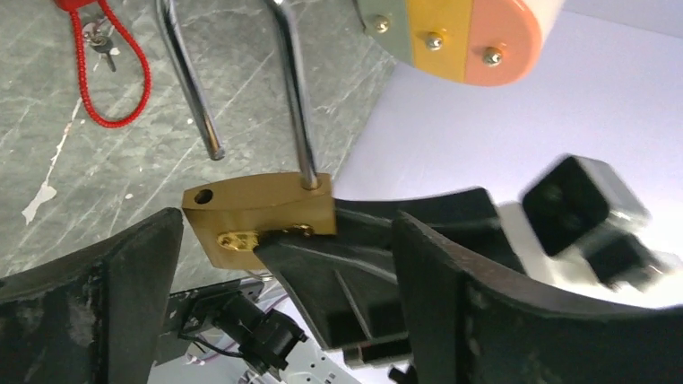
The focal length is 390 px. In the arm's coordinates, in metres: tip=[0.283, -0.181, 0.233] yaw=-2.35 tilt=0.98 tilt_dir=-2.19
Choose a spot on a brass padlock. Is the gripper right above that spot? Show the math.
Brass padlock: at (235, 208)
Where the gripper would land: (286, 216)
Offset right in the picture ≈ -0.011 m
Offset up in the picture ≈ 0.006 m
Picture right, in the arm's axes = (cos(yaw), sin(yaw)) = (cos(-2.35), sin(-2.35)) = (-0.703, -0.711)
Picture up, in the arm's axes = (-sin(yaw), cos(yaw)) = (0.711, -0.703)
Move = offset right × picture right + offset up × picture up = -0.011 × (-0.703, -0.711) + 0.006 × (0.711, -0.703) = (0.012, 0.004) m
New position = tip + move = (0.283, -0.181) + (0.012, 0.004) = (0.295, -0.177) m
Distance to move = √(0.012² + 0.004²) = 0.013 m
Lined up (within 0.02 m)? 0.013 < 0.02, so yes
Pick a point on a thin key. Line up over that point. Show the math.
Thin key: at (100, 43)
Where the gripper would land: (286, 216)
Offset right in the picture ≈ 0.061 m (measured parallel to the ground, though from here the point appears left of the landing spot)
Offset up in the picture ≈ -0.012 m (measured parallel to the ground, though from here the point appears above the landing spot)
Picture right, in the arm's axes = (cos(yaw), sin(yaw)) = (cos(-2.35), sin(-2.35)) = (-0.703, -0.711)
Picture up, in the arm's axes = (-sin(yaw), cos(yaw)) = (0.711, -0.703)
Move = offset right × picture right + offset up × picture up = 0.061 × (-0.703, -0.711) + (-0.012) × (0.711, -0.703) = (-0.051, -0.035) m
New position = tip + move = (0.283, -0.181) + (-0.051, -0.035) = (0.232, -0.216) m
Distance to move = √((-0.051)² + (-0.035)²) = 0.062 m
Lined up before moving (within 0.02 m)? 0.062 ≥ 0.02, so no
